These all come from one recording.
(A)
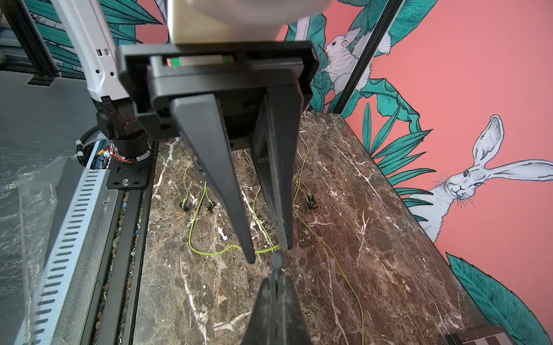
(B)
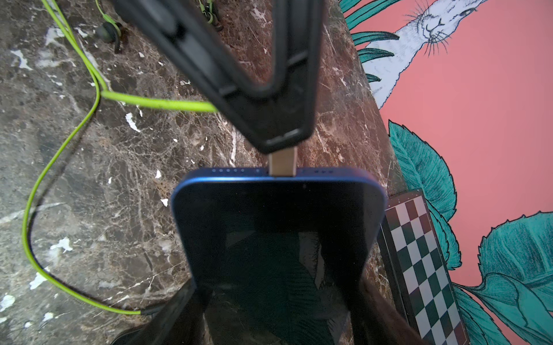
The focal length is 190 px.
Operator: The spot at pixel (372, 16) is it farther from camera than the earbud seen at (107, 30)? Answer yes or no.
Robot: Yes.
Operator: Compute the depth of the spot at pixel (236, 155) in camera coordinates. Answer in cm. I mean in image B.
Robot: I'd estimate 25.1 cm.
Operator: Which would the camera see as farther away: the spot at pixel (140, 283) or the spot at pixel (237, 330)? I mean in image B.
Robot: That's the spot at pixel (140, 283).
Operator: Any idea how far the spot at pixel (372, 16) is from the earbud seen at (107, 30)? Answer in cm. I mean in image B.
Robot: Around 50.0 cm, point to point.
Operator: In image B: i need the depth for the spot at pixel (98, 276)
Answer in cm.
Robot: The camera is 16.8 cm from the spot at pixel (98, 276).
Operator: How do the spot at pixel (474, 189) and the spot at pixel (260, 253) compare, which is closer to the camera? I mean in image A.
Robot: Should be the spot at pixel (260, 253).
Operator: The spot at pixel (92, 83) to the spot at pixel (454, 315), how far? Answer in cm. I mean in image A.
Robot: Just about 83.2 cm.
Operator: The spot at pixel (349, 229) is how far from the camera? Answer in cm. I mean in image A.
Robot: About 50.0 cm from the camera.
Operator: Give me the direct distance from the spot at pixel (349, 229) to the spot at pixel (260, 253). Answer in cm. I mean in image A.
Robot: roughly 24.6 cm
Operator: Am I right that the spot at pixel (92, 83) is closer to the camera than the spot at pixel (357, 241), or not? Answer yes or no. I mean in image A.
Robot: Yes.
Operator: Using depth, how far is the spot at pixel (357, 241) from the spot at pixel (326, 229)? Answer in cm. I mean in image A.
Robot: Close to 8.6 cm.
